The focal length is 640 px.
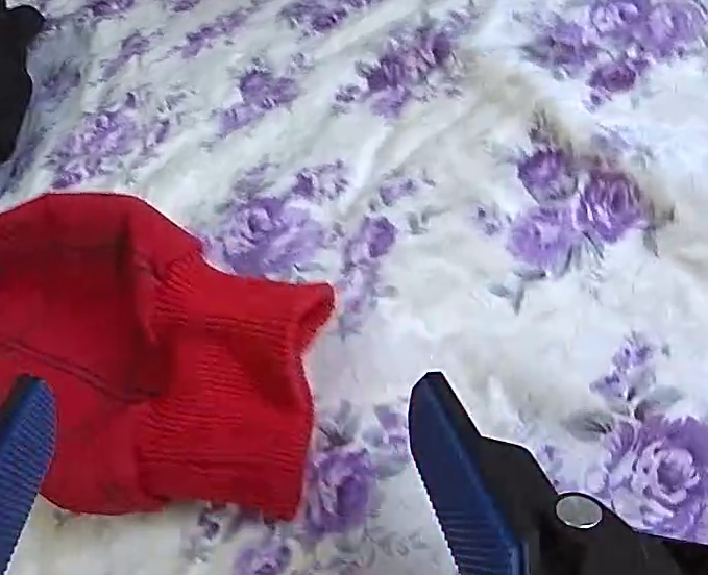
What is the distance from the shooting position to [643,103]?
0.18 meters

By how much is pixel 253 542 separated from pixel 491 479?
90 millimetres

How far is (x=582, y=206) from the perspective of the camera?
0.556 feet

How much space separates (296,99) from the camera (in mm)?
264

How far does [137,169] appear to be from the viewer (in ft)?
0.95

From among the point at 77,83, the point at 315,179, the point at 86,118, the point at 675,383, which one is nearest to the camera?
the point at 675,383

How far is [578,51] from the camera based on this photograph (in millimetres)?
202

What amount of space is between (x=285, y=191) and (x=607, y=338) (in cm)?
13.1

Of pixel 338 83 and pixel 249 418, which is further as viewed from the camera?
pixel 338 83

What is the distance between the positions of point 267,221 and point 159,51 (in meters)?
0.19

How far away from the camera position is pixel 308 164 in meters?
0.24

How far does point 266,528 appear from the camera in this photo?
0.520 ft

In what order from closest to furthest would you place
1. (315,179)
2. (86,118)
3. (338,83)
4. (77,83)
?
(315,179) → (338,83) → (86,118) → (77,83)

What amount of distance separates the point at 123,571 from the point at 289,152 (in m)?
0.16

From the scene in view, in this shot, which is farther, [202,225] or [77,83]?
[77,83]

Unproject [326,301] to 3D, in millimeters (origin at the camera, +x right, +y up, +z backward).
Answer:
(-7, -4, -177)

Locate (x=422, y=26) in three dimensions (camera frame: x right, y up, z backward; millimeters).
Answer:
(31, 106, -250)

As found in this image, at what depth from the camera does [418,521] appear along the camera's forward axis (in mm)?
143

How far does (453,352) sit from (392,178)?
2.80 inches

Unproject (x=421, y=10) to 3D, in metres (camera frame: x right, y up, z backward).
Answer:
(0.033, 0.118, -0.259)

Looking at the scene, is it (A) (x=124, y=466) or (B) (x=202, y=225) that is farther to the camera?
(B) (x=202, y=225)

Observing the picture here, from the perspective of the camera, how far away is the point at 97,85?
366 mm

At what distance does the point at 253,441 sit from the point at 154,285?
0.05m
